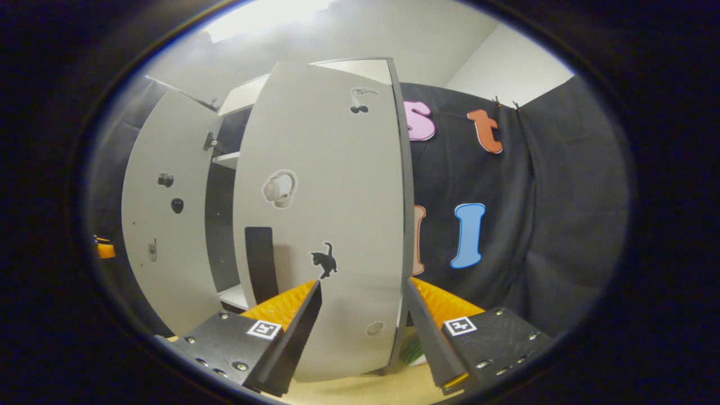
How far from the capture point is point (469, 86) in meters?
1.049

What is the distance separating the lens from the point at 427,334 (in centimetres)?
7.2

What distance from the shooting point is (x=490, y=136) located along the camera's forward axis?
2.109ft

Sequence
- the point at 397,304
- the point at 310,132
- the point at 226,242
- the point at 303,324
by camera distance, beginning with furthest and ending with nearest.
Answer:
1. the point at 226,242
2. the point at 397,304
3. the point at 310,132
4. the point at 303,324

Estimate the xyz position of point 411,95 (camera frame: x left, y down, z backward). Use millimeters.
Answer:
(-233, -582, -660)

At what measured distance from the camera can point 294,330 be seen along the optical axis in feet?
0.233

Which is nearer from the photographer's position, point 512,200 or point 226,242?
point 226,242

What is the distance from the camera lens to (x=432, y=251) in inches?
26.08

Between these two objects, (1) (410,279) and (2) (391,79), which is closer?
(1) (410,279)

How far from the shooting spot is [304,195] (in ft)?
0.766

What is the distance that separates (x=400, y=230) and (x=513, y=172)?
78.9cm

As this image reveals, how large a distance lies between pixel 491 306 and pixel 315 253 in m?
1.015

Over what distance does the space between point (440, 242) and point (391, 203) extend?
0.485 metres

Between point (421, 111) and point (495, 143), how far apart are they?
1.339 ft

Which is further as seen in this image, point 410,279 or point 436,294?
point 410,279

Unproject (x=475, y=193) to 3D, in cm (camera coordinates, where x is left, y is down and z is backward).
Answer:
(-48.1, -6.5, -64.9)

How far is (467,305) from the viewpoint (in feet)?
0.277

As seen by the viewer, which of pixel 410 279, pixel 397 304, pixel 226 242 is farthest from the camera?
pixel 226 242

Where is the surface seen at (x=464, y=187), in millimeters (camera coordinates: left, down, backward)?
(-428, -89, -651)

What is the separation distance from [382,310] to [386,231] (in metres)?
0.170

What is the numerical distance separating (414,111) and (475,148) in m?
0.328

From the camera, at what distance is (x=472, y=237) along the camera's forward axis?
0.652m

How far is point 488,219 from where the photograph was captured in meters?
0.646
